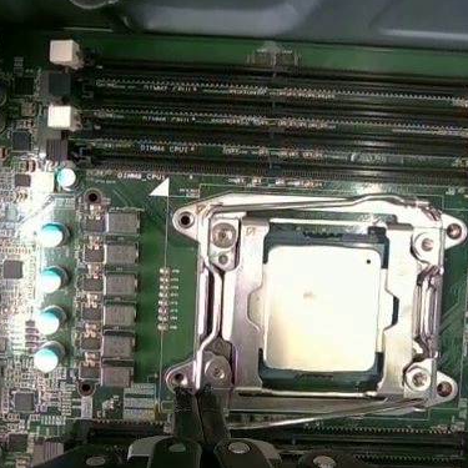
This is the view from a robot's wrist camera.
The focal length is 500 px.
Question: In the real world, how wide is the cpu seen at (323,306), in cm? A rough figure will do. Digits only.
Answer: 4

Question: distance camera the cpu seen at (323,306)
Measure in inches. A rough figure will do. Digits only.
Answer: 7

